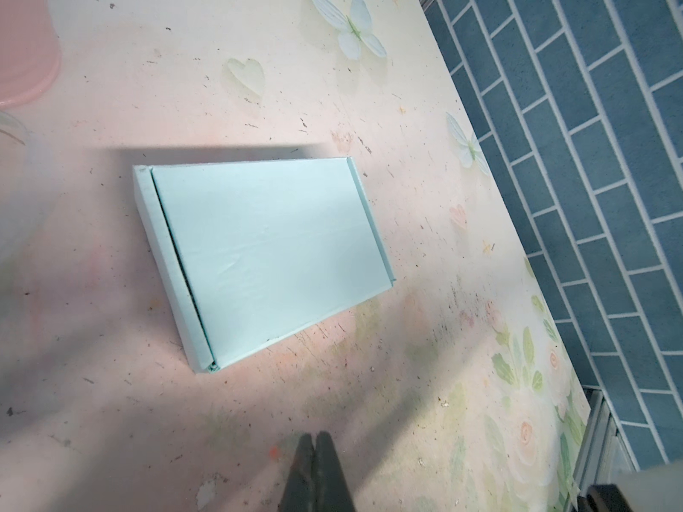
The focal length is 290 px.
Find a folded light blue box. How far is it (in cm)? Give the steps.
Pixel: (269, 248)
Opposite edges: (239, 162), (295, 332)
Apparent span = √((295 - 239)² + (332 - 162)²) = 179 px
True span ≈ 10.2 cm
Distance from the camera = focal length · true span / apparent span = 290 · 10.2 / 179 = 16.5 cm
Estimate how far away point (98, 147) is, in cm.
17.4
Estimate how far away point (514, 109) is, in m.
0.483
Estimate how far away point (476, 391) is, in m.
0.323
